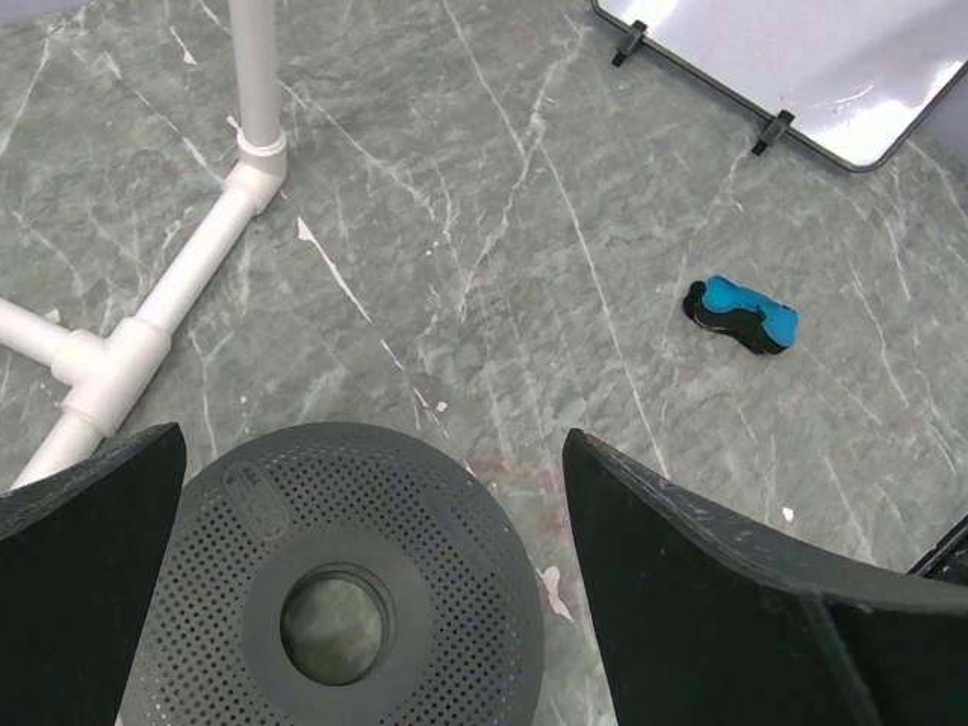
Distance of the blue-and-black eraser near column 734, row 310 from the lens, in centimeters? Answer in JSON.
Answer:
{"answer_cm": 47.4}
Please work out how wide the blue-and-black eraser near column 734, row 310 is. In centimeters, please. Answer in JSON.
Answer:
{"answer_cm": 3.6}
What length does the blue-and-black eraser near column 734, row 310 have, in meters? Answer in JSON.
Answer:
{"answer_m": 0.081}
